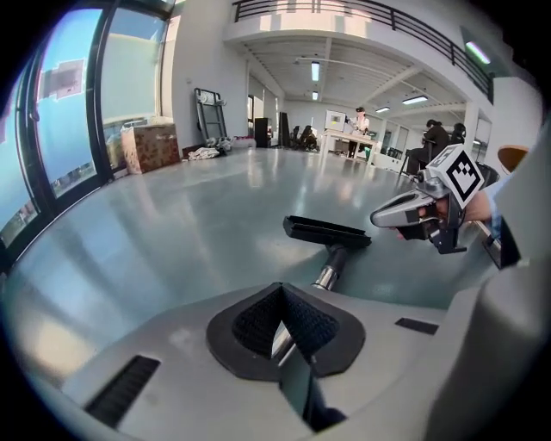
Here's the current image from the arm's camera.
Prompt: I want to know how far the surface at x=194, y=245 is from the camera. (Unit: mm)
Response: The depth is 291 millimetres.

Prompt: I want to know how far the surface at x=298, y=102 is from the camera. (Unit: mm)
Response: The depth is 5349 millimetres.

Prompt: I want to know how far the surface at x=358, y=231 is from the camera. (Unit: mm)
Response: The depth is 320 millimetres.

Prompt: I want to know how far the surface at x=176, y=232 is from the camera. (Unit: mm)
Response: The depth is 322 millimetres.

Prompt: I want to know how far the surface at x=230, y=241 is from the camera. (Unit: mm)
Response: The depth is 316 millimetres.

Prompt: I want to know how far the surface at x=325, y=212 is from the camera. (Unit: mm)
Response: The depth is 462 millimetres.

